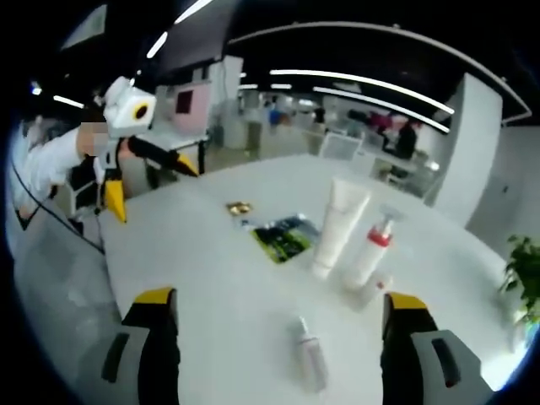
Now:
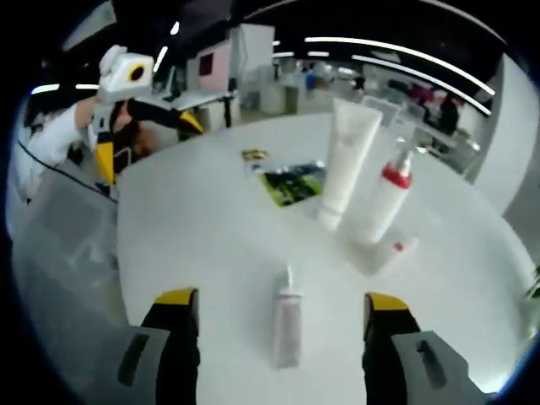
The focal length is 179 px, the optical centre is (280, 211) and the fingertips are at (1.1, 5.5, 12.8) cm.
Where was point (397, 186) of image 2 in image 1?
[380, 245]
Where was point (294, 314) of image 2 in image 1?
[316, 352]
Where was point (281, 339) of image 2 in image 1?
[312, 373]
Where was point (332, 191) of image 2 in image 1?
[324, 250]
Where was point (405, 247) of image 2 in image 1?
[385, 285]
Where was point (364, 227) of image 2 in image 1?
[351, 275]
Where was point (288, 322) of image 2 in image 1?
[314, 359]
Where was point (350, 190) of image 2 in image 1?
[340, 248]
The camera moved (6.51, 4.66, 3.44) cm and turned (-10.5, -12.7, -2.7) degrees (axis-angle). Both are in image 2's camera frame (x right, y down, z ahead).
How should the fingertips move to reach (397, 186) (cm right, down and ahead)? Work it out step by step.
Match in image 1: (380, 245)
Lens distortion: noticeable, but triangulation still works here
Corrected for the turn = (380, 245) rotated by (10.5, 12.7, 2.7) degrees = (436, 221)
Disparity in x = 436 − 397 = 39 px
Pixels from centre = 436 − 280 = 156 px
Depth = (focal length × move right − pixels from centre × move ahead) ÷ disparity = (179 × 6.51 − 156 × 3.44) ÷ 39 = (1165.29 − 536.64) ÷ 39 = 628.65 ÷ 39 = 16.1 cm
Right of the camera ≈ 12.5 cm
Down from the camera ≈ -2.7 cm
Offset = (right, down, depth) − fingertips = (12.5, -2.7, 16.1) − (1.1, 5.5, 12.8) = (11.4, -8.2, 3.3) cm
Between the fingers? no
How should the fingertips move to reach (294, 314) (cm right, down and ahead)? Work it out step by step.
Match in image 1: (316, 352)
Lens distortion: too large to triangulate
Depth ≈ 15.8 cm
Right of the camera ≈ 1.3 cm
Down from the camera ≈ 10.3 cm
Offset = (right, down, depth) − fingertips = (1.3, 10.3, 15.8) − (1.1, 5.5, 12.8) = (0.2, 4.8, 3.0) cm
Between the fingers? no
